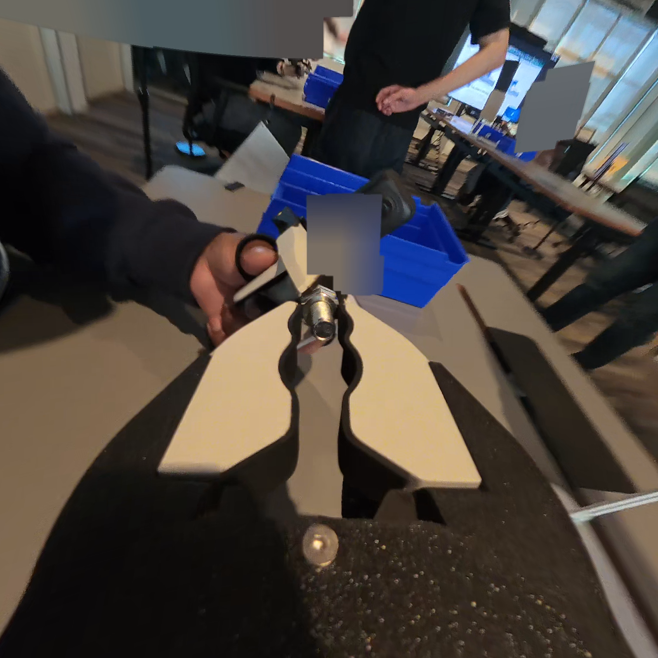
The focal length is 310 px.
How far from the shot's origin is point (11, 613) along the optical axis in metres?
0.159

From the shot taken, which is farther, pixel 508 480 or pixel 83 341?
pixel 83 341

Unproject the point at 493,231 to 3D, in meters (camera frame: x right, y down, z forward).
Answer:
(1.894, -1.131, 3.688)

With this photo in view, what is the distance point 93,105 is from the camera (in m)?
2.616

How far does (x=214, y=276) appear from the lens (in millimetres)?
256

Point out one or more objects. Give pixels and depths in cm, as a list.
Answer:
- bolt (319, 313): 13.0 cm
- blue bin (420, 259): 43.4 cm
- tabletop (45, 396): 23.5 cm

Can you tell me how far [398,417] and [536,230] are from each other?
17.613 ft

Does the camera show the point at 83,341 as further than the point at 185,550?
Yes

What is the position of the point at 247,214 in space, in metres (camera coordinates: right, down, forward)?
(-0.145, -0.203, 0.544)

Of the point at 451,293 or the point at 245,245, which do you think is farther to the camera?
the point at 451,293

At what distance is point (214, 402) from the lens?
0.078m

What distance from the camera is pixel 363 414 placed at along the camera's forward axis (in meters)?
0.078

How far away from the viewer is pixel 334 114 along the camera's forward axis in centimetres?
111.6

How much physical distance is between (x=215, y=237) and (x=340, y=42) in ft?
16.271

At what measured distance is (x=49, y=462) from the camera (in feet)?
0.681

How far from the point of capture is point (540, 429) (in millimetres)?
401

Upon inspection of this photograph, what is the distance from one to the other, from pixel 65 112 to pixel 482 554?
352.1 cm

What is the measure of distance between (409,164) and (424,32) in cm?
418.6
